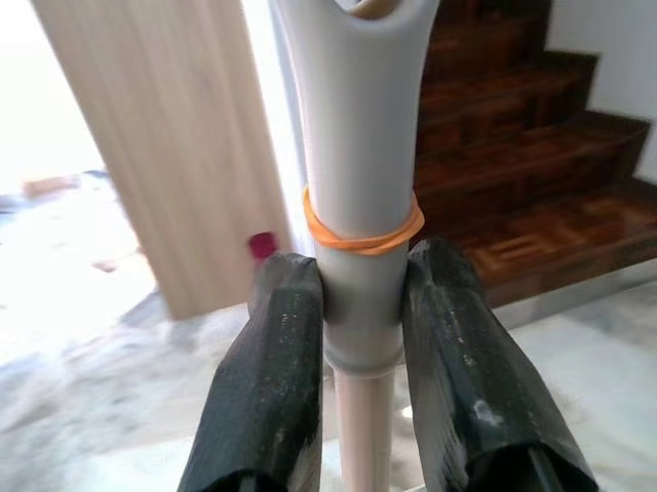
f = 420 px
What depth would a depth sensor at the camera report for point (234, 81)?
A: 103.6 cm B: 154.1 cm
A
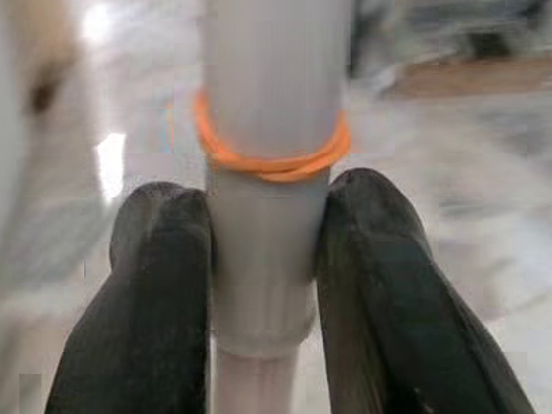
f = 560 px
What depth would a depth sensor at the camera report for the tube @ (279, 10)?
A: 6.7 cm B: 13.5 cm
A
